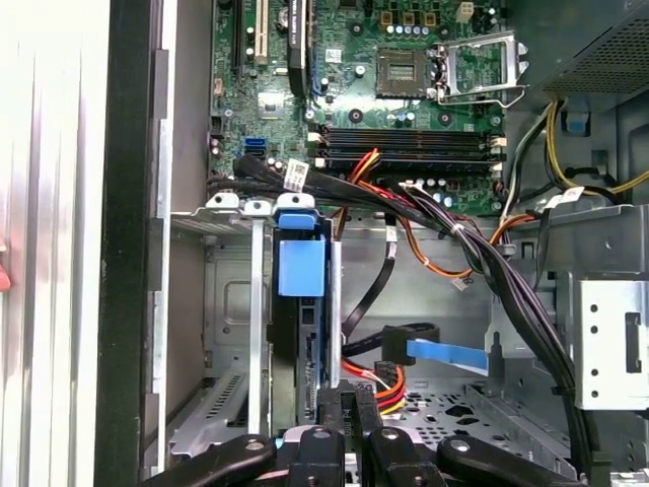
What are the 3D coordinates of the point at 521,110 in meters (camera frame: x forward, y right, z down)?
(0.346, 0.172, -0.119)

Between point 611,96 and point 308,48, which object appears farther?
point 611,96

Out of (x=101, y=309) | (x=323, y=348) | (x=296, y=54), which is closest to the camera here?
(x=101, y=309)

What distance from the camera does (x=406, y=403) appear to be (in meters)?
0.311

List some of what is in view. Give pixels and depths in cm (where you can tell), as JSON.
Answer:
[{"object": "disk", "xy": [301, 254], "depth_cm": 18.8}, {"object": "flat blue cable", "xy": [447, 352]}]

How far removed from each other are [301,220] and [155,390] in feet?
0.322

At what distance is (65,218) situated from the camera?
34.1 centimetres

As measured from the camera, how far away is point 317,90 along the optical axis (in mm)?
325

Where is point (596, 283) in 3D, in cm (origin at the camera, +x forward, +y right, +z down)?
(18.8, 12.9, 1.7)

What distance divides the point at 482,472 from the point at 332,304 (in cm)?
11.2

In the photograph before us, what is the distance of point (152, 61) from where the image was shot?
176mm

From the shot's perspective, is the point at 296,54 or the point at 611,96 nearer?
the point at 296,54

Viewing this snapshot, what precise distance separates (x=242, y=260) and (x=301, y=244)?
6.37 inches

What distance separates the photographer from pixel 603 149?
13.74 inches

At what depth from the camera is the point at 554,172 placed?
31.3 centimetres

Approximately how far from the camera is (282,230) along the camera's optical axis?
191 millimetres

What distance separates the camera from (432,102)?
1.102 feet

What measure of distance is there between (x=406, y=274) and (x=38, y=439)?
13.38 inches
